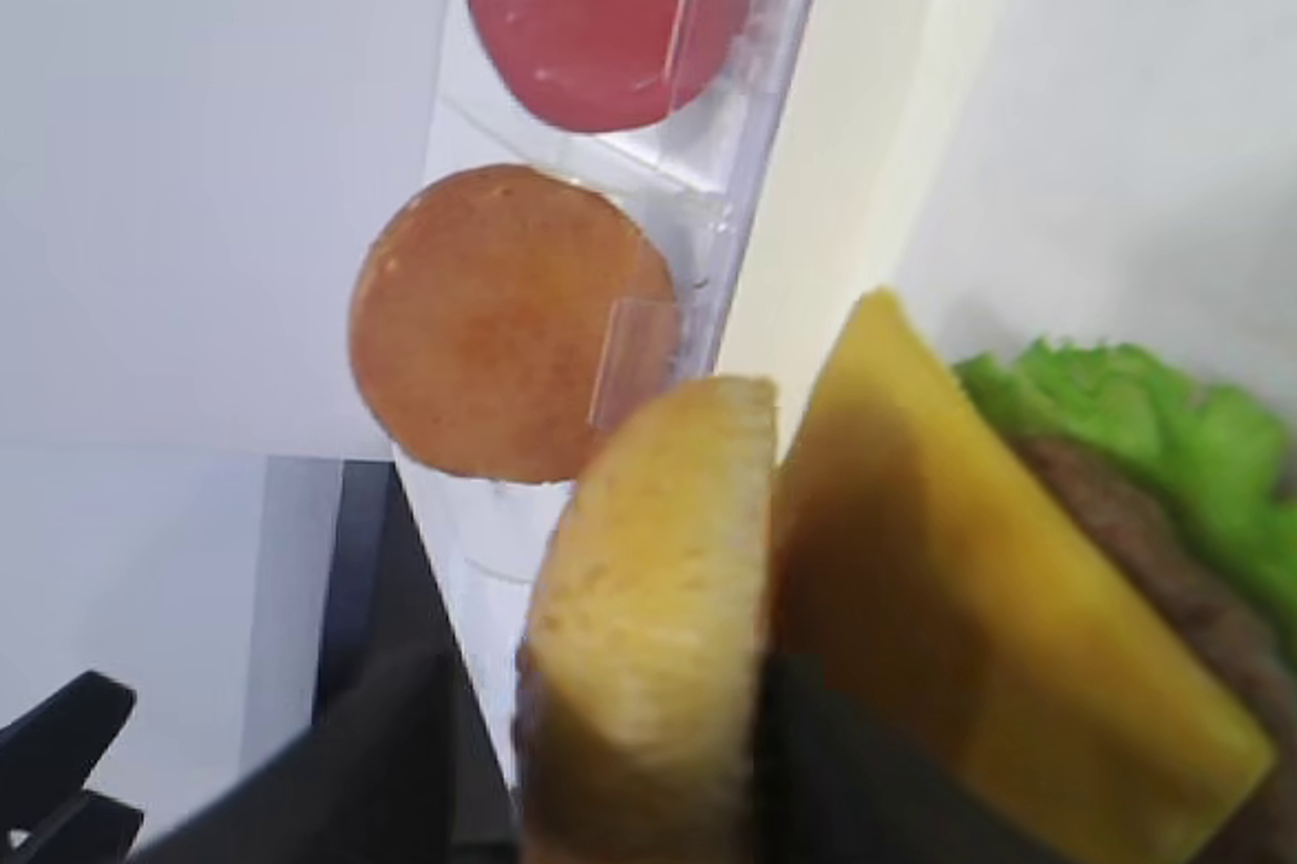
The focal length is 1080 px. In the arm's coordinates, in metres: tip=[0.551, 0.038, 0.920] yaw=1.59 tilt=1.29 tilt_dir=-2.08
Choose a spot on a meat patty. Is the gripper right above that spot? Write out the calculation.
Meat patty: pixel (1189, 599)
Spot straight below the gripper: (614, 700)
Gap right in the image ≈ 0.027 m
Gap up in the image ≈ 0.011 m
Image right, in the arm's axes = (cos(yaw), sin(yaw)) = (cos(1.59), sin(1.59)) = (-0.019, 1.000)
Image up, in the arm's axes = (-sin(yaw), cos(yaw)) = (-1.000, -0.019)
Move = gap right × image right + gap up × image up = 0.027 × (-0.019, 1.000) + 0.011 × (-1.000, -0.019) = (-0.012, 0.027) m
Target = tip + move = (0.551, 0.038) + (-0.012, 0.027) = (0.539, 0.065) m
Length of the move = √((-0.012)² + 0.027²) = 0.030 m
Lined up (within 0.02 m)? 0.030 ≥ 0.02, so no
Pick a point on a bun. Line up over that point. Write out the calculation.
Bun: pixel (644, 823)
Spot straight below the gripper: (614, 700)
Gap right in the image ≈ 0.013 m
Gap up in the image ≈ -0.011 m
Image right, in the arm's axes = (cos(yaw), sin(yaw)) = (cos(1.59), sin(1.59)) = (-0.019, 1.000)
Image up, in the arm's axes = (-sin(yaw), cos(yaw)) = (-1.000, -0.019)
Move = gap right × image right + gap up × image up = 0.013 × (-0.019, 1.000) + (-0.011) × (-1.000, -0.019) = (0.011, 0.013) m
Target = tip + move = (0.551, 0.038) + (0.011, 0.013) = (0.562, 0.051) m
Length of the move = √(0.011² + 0.013²) = 0.017 m
Lined up to begin with (within 0.02 m)? 0.017 < 0.02, so yes
